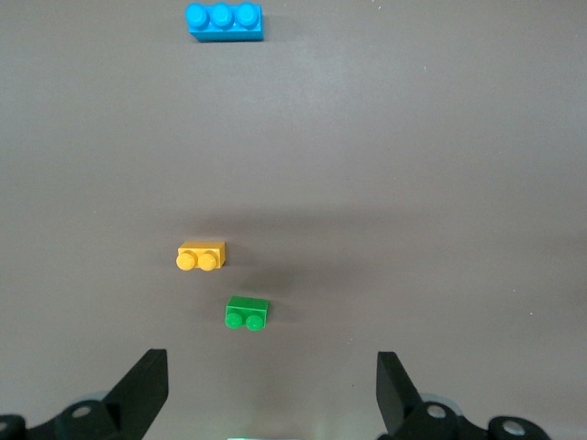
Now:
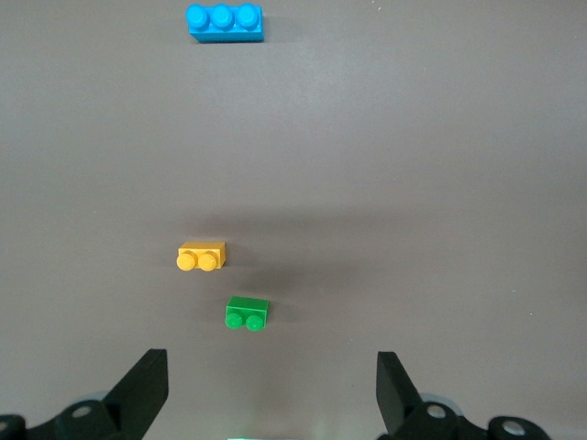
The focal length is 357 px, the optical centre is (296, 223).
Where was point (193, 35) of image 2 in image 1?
[192, 34]
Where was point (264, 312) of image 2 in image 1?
[264, 311]
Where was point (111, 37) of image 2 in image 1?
[110, 36]
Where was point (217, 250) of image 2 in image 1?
[217, 250]
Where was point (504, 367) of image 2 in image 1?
[505, 366]
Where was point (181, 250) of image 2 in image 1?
[180, 250]
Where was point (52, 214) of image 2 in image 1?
[52, 214]
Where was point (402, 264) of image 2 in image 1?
[402, 264]
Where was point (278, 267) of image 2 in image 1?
[278, 266]
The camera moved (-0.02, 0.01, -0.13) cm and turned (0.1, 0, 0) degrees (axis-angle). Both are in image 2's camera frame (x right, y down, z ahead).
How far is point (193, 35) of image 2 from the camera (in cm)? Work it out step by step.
In image 1: (192, 34)
Lens distortion: small
With the camera's turn undone = (192, 34) rotated by (-0.1, 0, 0) degrees = (192, 35)
Shift in x = 192 - 193 = -1 px, too small to triangulate
Depth ~ 46.5 cm
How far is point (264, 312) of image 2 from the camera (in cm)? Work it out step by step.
In image 1: (264, 311)
Lens distortion: small
With the camera's turn undone = (264, 311) rotated by (-0.1, 0, 0) degrees = (264, 312)
Shift in x = 264 - 264 = 0 px, too small to triangulate
Depth ~ 54.8 cm
